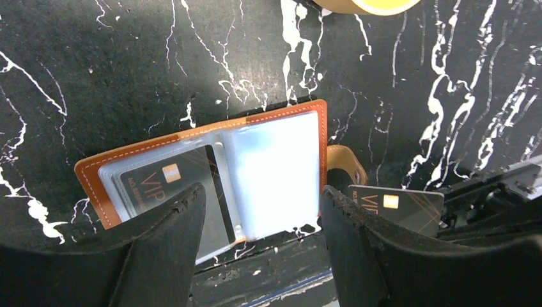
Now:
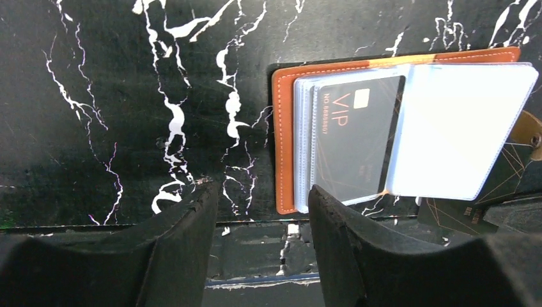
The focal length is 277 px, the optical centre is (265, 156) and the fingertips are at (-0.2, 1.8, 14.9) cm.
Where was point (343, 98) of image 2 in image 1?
[151, 178]
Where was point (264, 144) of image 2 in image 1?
[95, 232]
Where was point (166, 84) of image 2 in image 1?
out of view
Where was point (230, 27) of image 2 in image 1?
out of view
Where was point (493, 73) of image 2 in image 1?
[291, 124]
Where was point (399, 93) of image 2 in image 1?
[210, 159]
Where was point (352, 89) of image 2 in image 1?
[157, 168]
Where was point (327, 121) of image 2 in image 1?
[142, 200]
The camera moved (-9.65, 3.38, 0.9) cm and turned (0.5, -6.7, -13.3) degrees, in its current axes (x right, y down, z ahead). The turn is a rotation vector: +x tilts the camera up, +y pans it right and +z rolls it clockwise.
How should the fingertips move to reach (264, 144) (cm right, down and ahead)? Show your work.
Same point in image 1: (95, 232)
Lens distortion: small
Corrected for the turn = (95, 232) rotated by (-0.5, 6.7, 13.3) degrees = (124, 195)
Parallax in x = 124 - 264 = -140 px
Pixels from centre = 124 - 265 = -141 px
Depth = (focal length * move right - pixels from centre * move ahead) / parallax = (277 * (-9.65) - (-141) * 0.9) / (-140) = (-2673.05 - (-126.9)) / (-140) = -2546.15 / (-140) = 18.2 cm
Right of the camera = (x - centre x) * depth / focal length = (264 - 265) * 18.2 / 277 = -0.1 cm
Down from the camera = (y - centre y) * depth / focal length = (144 - 156) * 18.2 / 277 = -0.8 cm
Offset = (right, down, depth) - fingertips = (-0.1, -0.8, 18.2) - (-0.2, 1.8, 14.9) = (0.1, -2.6, 3.3) cm
Between the fingers? no
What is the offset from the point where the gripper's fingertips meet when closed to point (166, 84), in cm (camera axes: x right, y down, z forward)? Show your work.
Same point in image 1: out of view, so can't triangulate
Depth: about 14.9 cm
Right of the camera = (x - centre x) * depth / focal length = (166 - 265) * 14.9 / 277 = -5.3 cm
Down from the camera = (y - centre y) * depth / focal length = (84 - 156) * 14.9 / 277 = -3.9 cm
Offset = (right, down, depth) - fingertips = (-5.3, -3.9, 14.9) - (-0.2, 1.8, 14.9) = (-5.1, -5.7, 0.0) cm
Between the fingers? no
